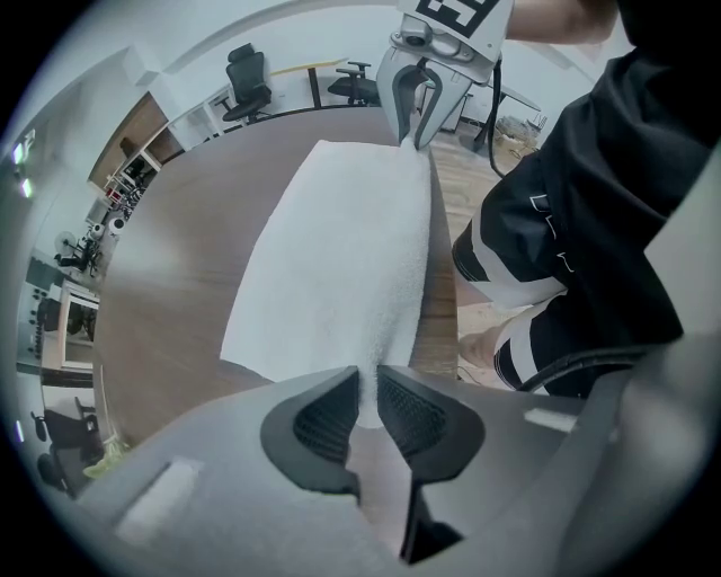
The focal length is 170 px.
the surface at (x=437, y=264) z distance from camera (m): 0.150
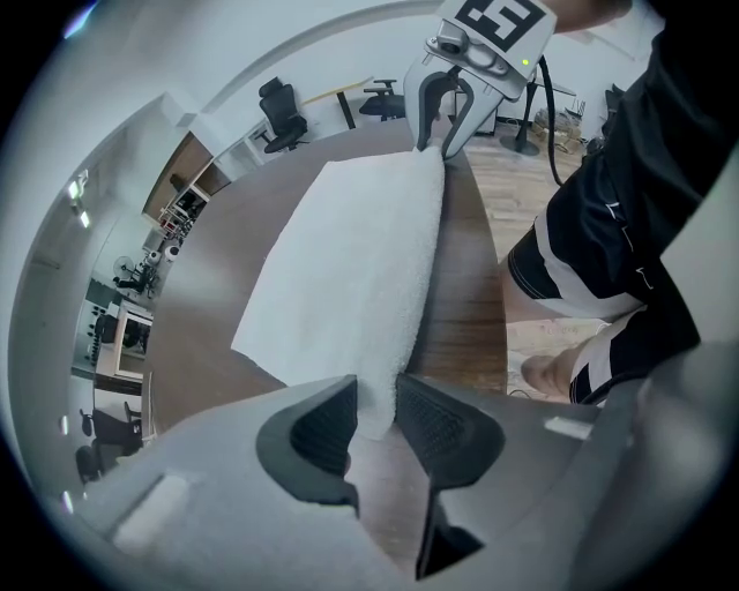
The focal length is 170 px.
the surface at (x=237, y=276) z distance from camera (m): 0.217
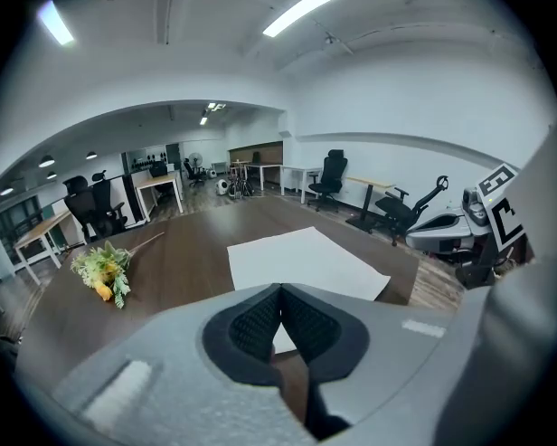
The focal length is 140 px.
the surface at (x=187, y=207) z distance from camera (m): 2.685
